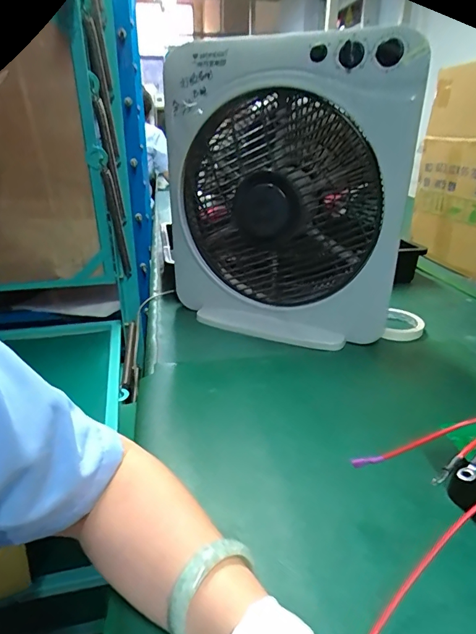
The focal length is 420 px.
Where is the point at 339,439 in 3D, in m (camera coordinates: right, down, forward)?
(0.117, 0.141, 0.489)

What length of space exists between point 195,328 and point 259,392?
0.200 m

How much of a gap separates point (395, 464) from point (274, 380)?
19.8cm

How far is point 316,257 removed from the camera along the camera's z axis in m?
0.653

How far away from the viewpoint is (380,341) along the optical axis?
2.228ft

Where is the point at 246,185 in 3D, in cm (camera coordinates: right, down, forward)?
(1.3, -20.6, 66.4)

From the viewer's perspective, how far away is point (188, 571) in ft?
0.880

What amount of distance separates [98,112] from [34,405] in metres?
0.675

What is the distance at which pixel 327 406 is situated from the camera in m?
0.541

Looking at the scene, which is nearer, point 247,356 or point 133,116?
point 247,356

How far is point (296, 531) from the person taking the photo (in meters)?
0.378

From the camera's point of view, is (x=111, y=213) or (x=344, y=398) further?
(x=111, y=213)

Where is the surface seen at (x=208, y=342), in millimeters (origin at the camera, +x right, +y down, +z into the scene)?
(-47, 41, 676)

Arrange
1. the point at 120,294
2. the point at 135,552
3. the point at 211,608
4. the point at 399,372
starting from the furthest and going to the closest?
the point at 120,294
the point at 399,372
the point at 135,552
the point at 211,608

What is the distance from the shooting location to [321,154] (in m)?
0.659

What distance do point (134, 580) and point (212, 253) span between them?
1.701ft

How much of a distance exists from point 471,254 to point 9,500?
0.958 metres

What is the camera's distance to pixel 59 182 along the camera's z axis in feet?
2.870

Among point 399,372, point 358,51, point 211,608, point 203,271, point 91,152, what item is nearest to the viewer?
point 211,608

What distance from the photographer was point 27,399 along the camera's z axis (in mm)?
282

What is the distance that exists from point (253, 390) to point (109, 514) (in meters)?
0.276

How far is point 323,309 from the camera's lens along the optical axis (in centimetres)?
69.4

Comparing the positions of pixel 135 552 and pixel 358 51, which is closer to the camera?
pixel 135 552
